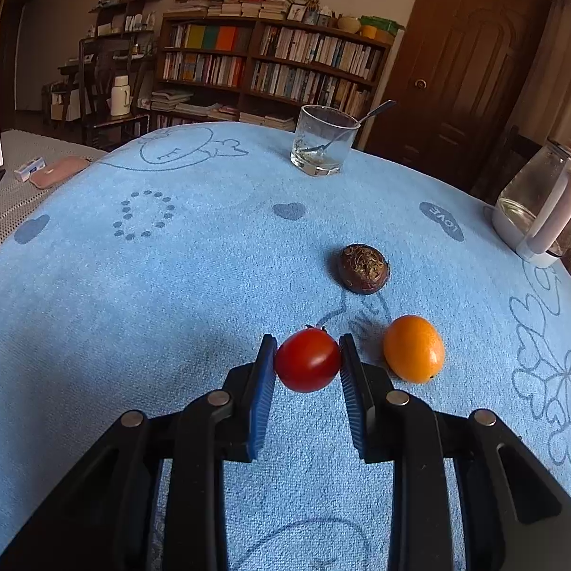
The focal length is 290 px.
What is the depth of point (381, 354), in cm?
17.8
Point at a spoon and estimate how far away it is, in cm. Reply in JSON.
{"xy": [380, 109], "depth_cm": 28.1}
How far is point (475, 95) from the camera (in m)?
1.394
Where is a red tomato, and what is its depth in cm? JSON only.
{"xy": [308, 366], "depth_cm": 10.6}
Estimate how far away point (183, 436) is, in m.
0.060
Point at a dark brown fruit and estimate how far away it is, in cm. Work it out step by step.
Pixel: (364, 269)
Edge pixels: (337, 269), (390, 269)
Span in the image = 390 - 337 = 53 px
Physical span ≈ 4.1 cm
Depth = focal length * physical span / span in the image = 290 * 4.1 / 53 = 22.4 cm
